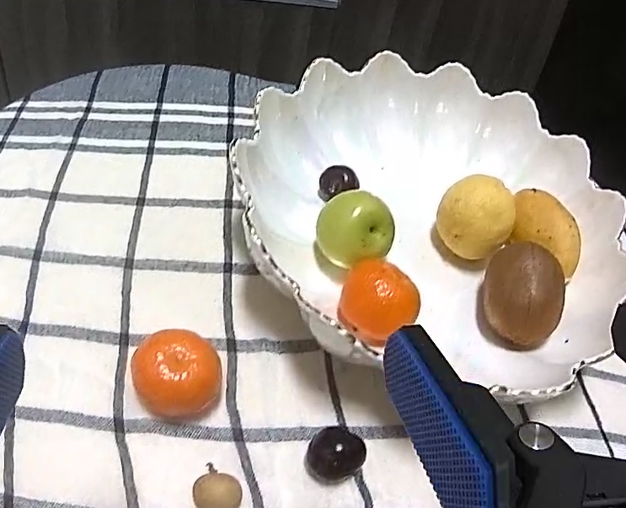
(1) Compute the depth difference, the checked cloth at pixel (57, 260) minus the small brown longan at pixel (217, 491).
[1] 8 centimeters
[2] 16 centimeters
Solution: 1
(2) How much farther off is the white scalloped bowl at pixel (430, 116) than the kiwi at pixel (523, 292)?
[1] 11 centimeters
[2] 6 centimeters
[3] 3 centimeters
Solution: 1
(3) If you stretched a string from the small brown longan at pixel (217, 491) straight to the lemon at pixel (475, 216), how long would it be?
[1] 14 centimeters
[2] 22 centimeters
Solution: 2
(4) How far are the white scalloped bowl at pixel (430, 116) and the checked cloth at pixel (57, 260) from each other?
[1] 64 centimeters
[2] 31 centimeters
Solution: 2
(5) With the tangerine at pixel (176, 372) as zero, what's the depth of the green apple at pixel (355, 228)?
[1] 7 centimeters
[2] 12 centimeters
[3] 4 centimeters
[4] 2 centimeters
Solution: 1
